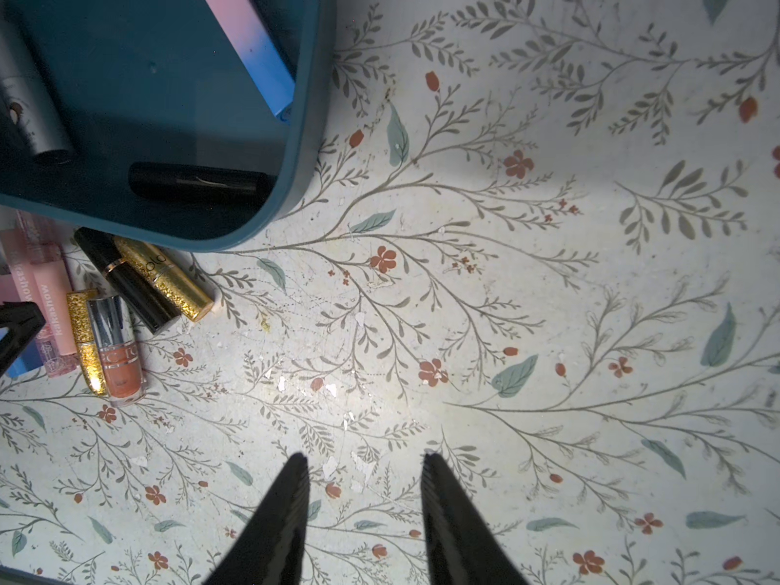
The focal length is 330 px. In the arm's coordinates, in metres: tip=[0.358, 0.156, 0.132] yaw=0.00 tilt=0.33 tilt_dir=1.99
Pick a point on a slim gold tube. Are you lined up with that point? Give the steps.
Slim gold tube: pixel (83, 336)
Spot straight below the gripper: (397, 338)
Offset right in the image: about -0.218 m
Offset up in the image: about -0.004 m
Image right, in the arm's axes = (cos(yaw), sin(yaw)) = (cos(0.00), sin(0.00)) = (1.000, 0.000)
Image up, in the arm's axes = (-sin(yaw), cos(yaw)) = (0.000, 1.000)
Move = offset right * image right + offset up * image up = -0.218 * (1.000, 0.000) + (-0.004) * (0.000, 1.000) = (-0.218, -0.004) m
New position = tip + move = (0.358, 0.156) + (-0.218, -0.004) = (0.140, 0.152) m
Distance to move = sqrt((-0.218)^2 + (-0.004)^2) = 0.218 m
Lined up (within 0.02 m)? 0.218 >= 0.02, so no
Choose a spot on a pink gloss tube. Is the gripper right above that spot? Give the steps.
Pink gloss tube: pixel (60, 364)
Spot straight below the gripper: (397, 338)
Offset right in the image: about -0.248 m
Offset up in the image: about -0.028 m
Image right, in the arm's axes = (cos(yaw), sin(yaw)) = (cos(0.00), sin(0.00)) = (1.000, 0.000)
Image up, in the arm's axes = (-sin(yaw), cos(yaw)) = (0.000, 1.000)
Move = offset right * image right + offset up * image up = -0.248 * (1.000, 0.000) + (-0.028) * (0.000, 1.000) = (-0.248, -0.028) m
New position = tip + move = (0.358, 0.156) + (-0.248, -0.028) = (0.110, 0.128) m
Distance to move = sqrt((-0.248)^2 + (-0.028)^2) = 0.250 m
Lined up (within 0.02 m)? 0.250 >= 0.02, so no
